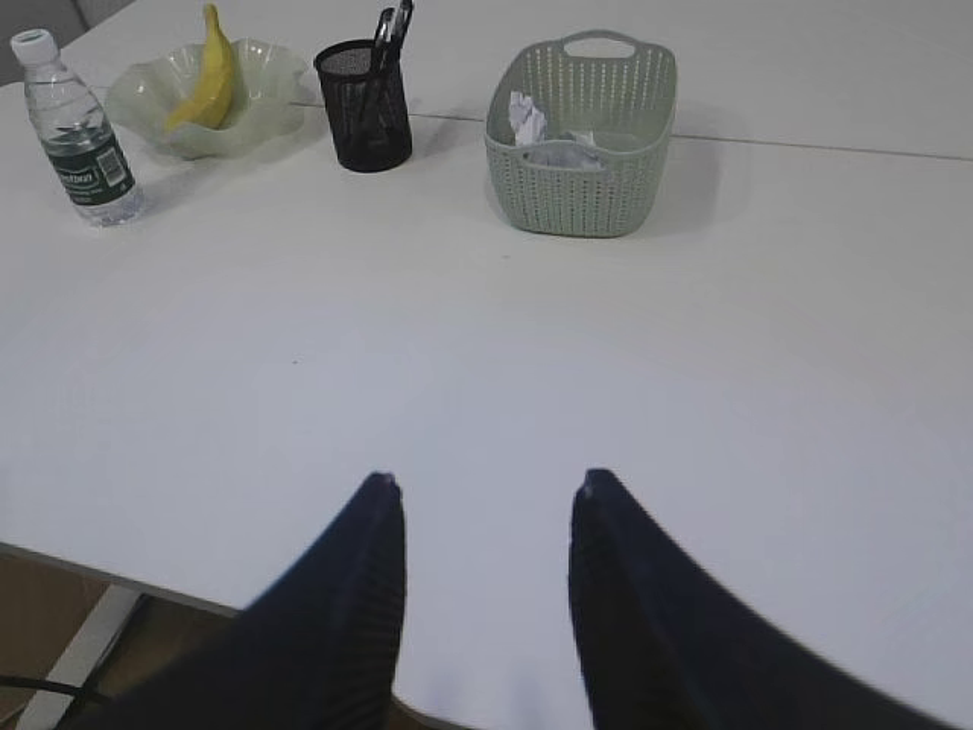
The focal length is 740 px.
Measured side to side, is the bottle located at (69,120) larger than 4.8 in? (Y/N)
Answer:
N
